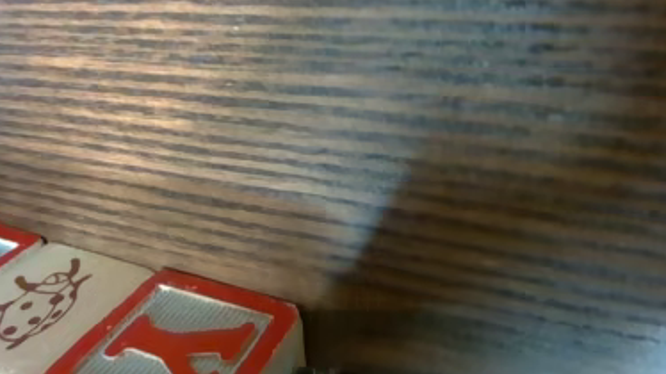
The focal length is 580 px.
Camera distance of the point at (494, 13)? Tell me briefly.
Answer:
About 2.4 inches.
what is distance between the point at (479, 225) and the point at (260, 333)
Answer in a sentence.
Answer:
I get 1.5 inches.
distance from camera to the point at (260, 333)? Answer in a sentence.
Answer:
The depth is 3.6 inches.
